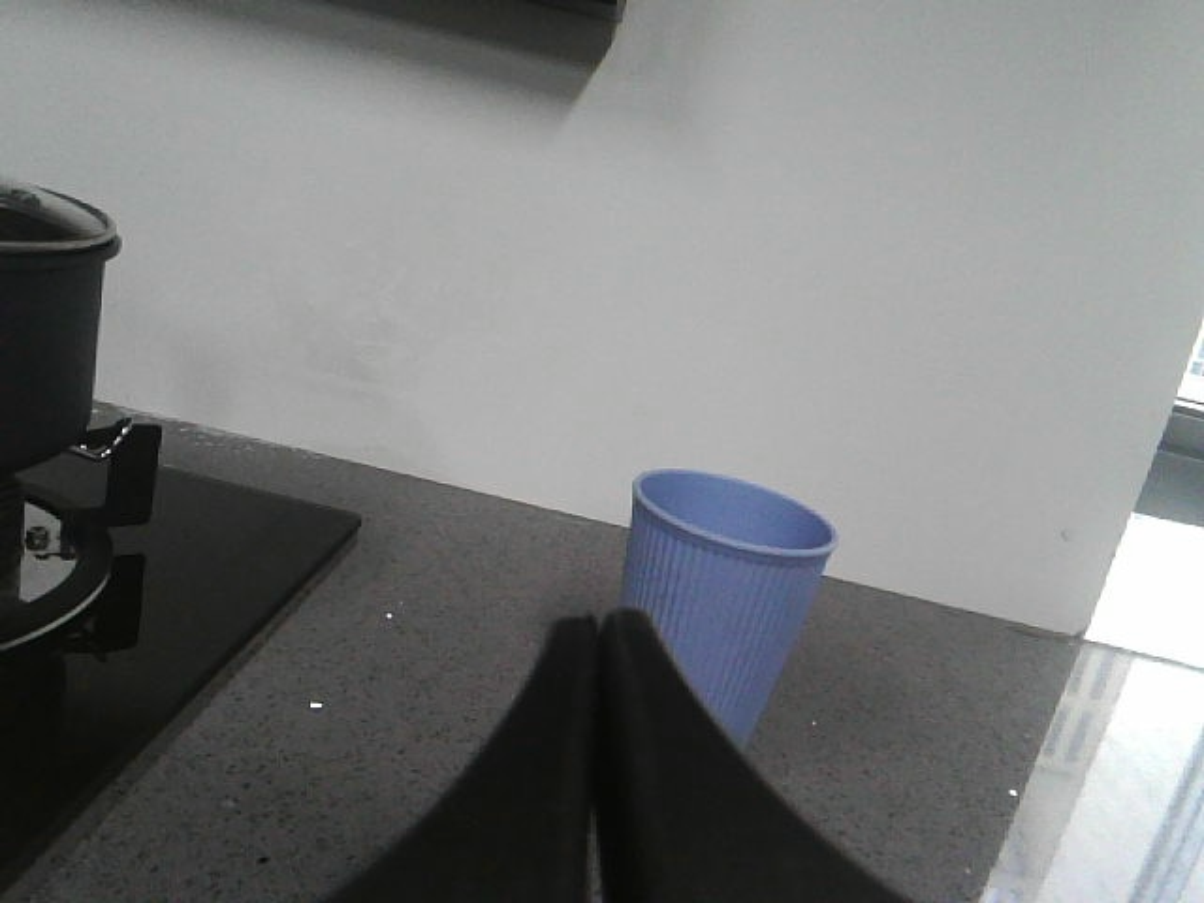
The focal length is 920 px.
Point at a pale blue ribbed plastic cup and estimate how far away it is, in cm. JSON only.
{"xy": [728, 599], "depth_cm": 33.8}
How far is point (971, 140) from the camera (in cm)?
52.9
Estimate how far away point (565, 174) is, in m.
0.566
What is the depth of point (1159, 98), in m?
0.509
